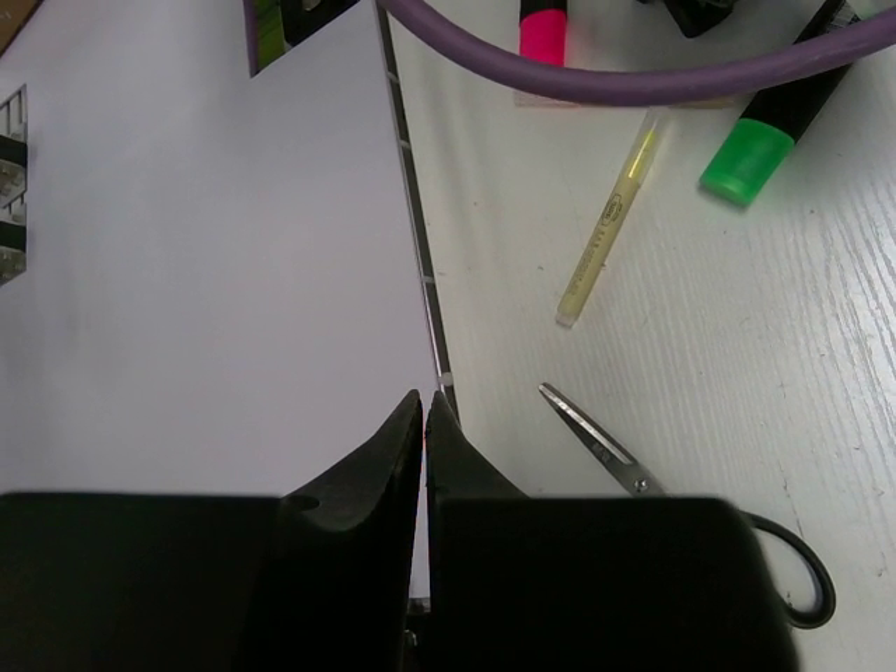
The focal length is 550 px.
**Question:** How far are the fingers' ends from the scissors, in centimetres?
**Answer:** About 16.0 centimetres straight-line.

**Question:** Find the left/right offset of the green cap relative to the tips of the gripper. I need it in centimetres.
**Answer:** Maybe 14.3 centimetres to the right.

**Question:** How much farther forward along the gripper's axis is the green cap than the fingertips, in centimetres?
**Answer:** 14.1 centimetres more.

